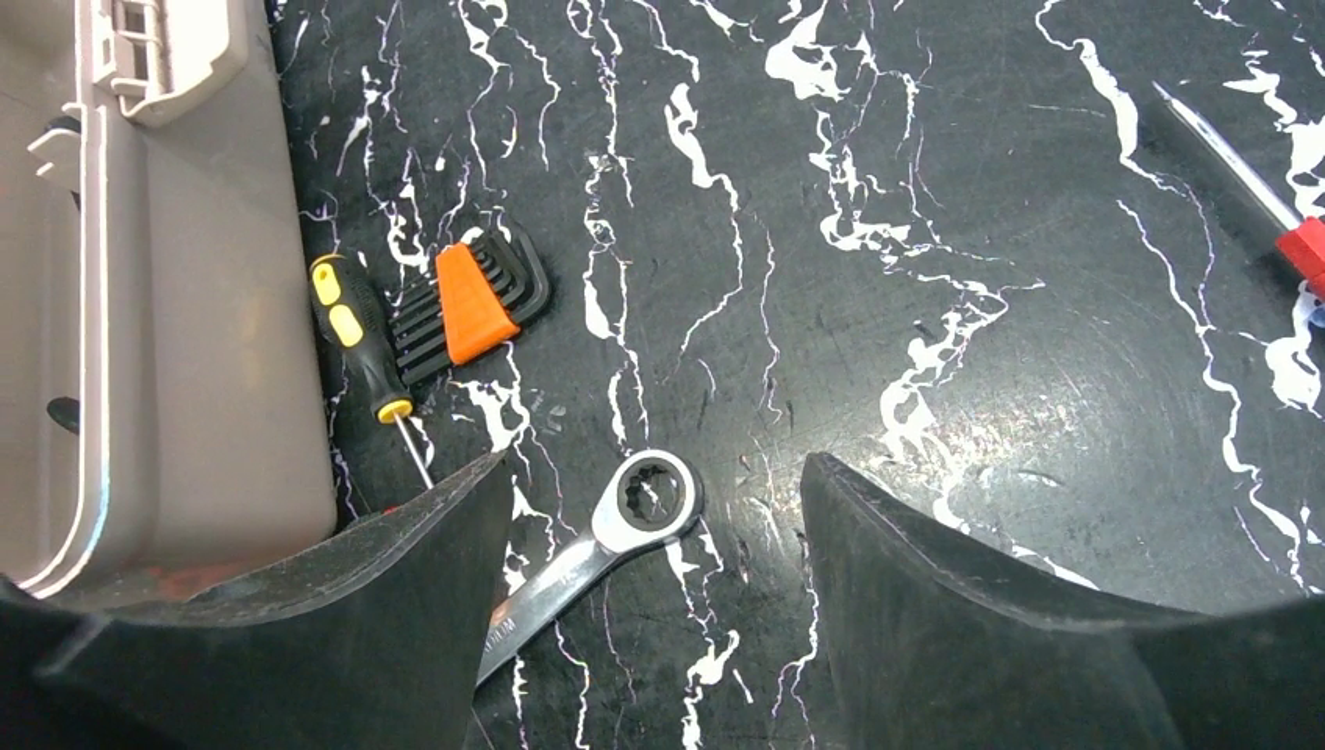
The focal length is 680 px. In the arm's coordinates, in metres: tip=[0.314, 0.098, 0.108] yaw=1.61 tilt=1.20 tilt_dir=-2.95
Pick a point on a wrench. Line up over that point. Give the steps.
Wrench: pixel (622, 535)
Spot straight below the gripper: (755, 510)
Error right in the picture ≈ -0.045 m
Error up in the picture ≈ -0.007 m
Picture right, in the arm's axes = (cos(yaw), sin(yaw)) = (cos(1.61), sin(1.61)) = (-0.039, 0.999)
Picture up, in the arm's axes = (-sin(yaw), cos(yaw)) = (-0.999, -0.039)
Move = error right × picture right + error up × picture up = -0.045 × (-0.039, 0.999) + (-0.007) × (-0.999, -0.039) = (0.009, -0.045) m
Target = tip + move = (0.314, 0.098) + (0.009, -0.045) = (0.323, 0.053) m
Length of the move = √(0.009² + (-0.045)²) = 0.046 m
Lined up before the move (within 0.02 m)? 0.046 ≥ 0.02, so no
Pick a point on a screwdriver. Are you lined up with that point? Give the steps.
Screwdriver: pixel (347, 303)
Spot straight below the gripper: (755, 510)
Error right in the picture ≈ -0.169 m
Error up in the picture ≈ 0.095 m
Picture right, in the arm's axes = (cos(yaw), sin(yaw)) = (cos(1.61), sin(1.61)) = (-0.039, 0.999)
Picture up, in the arm's axes = (-sin(yaw), cos(yaw)) = (-0.999, -0.039)
Move = error right × picture right + error up × picture up = -0.169 × (-0.039, 0.999) + 0.095 × (-0.999, -0.039) = (-0.088, -0.173) m
Target = tip + move = (0.314, 0.098) + (-0.088, -0.173) = (0.226, -0.075) m
Length of the move = √((-0.088)² + (-0.173)²) = 0.194 m
Lined up (within 0.02 m)? 0.194 ≥ 0.02, so no
